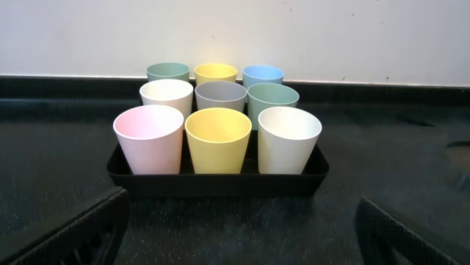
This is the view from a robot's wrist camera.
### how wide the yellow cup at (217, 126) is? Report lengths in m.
0.064m

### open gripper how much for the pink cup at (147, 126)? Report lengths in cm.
6.4cm

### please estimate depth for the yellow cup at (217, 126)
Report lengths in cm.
30.1cm

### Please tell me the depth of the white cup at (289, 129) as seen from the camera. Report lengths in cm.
31.1cm

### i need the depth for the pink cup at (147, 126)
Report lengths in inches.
11.7in

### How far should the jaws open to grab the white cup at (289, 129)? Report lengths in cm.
6.4cm

